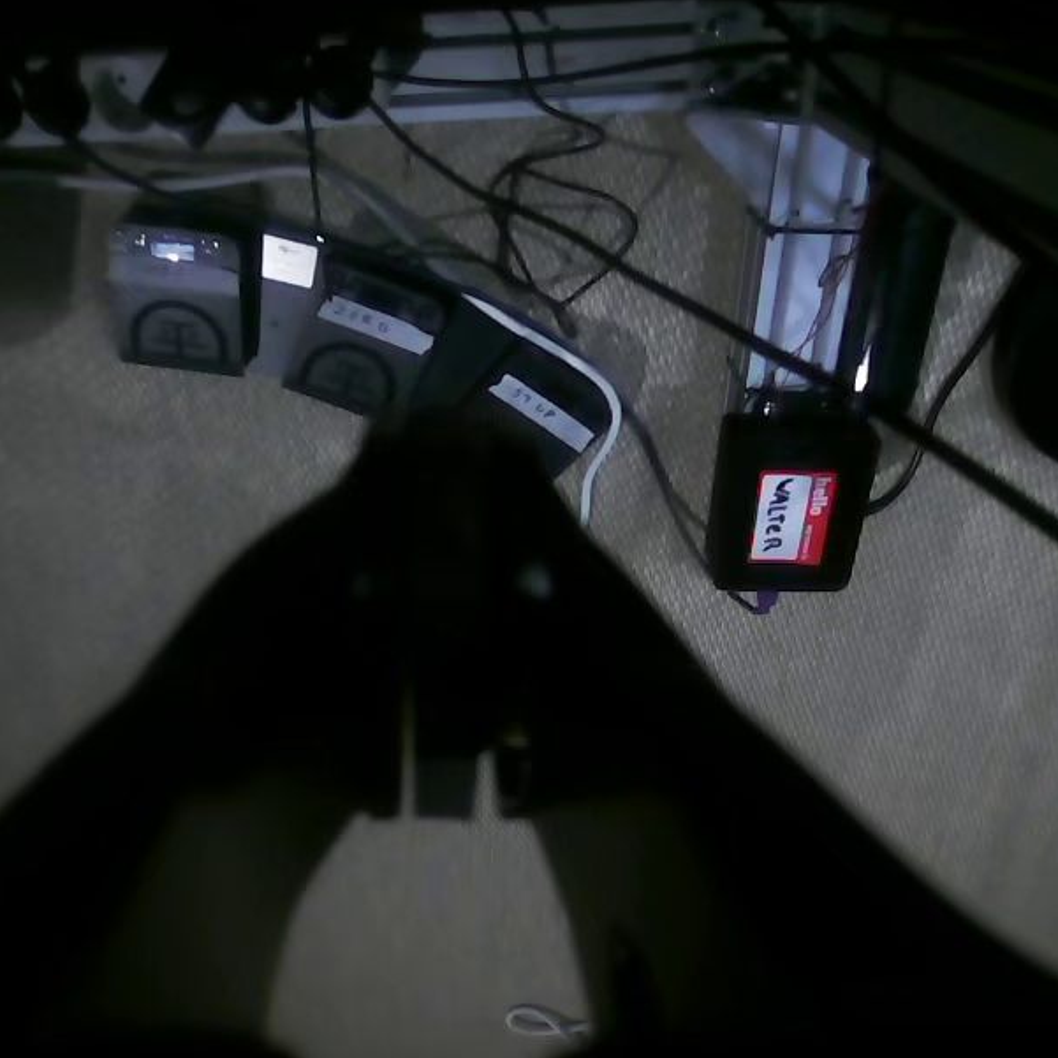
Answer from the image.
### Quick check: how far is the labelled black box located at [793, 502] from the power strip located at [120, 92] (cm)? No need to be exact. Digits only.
50

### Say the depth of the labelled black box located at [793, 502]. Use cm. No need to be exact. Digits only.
67

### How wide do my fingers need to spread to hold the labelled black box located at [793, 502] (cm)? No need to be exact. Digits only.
10

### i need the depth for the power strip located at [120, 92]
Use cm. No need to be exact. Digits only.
53

